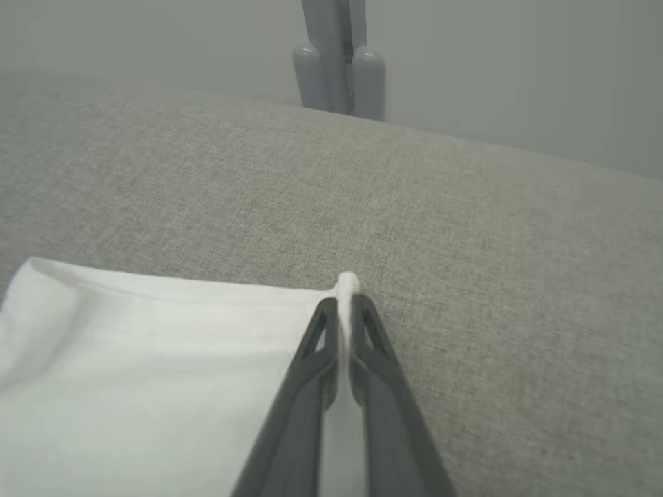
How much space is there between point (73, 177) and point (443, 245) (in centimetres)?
19.6

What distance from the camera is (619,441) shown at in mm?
107

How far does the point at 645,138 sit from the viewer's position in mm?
326

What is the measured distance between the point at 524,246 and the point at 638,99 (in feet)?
0.94

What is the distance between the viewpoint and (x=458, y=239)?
0.15m

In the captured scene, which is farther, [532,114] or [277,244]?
[532,114]

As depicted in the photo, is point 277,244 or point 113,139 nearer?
point 277,244

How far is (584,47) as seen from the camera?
288mm

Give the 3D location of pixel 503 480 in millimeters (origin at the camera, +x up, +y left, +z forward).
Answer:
(-72, -53, 102)

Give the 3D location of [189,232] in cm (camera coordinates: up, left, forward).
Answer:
(0.7, 6.6, 16.0)

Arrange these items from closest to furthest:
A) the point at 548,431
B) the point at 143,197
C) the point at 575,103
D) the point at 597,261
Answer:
1. the point at 548,431
2. the point at 597,261
3. the point at 143,197
4. the point at 575,103

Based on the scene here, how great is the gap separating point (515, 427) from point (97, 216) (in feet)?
0.65

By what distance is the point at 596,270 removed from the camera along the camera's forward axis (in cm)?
14.1

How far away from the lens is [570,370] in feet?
0.40

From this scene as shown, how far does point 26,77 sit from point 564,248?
0.38m

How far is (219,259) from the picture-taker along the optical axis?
15.1 centimetres

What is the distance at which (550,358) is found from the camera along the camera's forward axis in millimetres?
124

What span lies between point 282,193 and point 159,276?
0.223 ft

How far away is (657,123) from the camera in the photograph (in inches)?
12.16

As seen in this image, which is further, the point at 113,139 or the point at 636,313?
the point at 113,139

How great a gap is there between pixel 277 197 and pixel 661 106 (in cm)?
37.0

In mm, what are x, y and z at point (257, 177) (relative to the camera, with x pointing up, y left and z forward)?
(38, 39, 182)

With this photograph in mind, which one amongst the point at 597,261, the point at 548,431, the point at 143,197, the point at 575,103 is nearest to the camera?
the point at 548,431
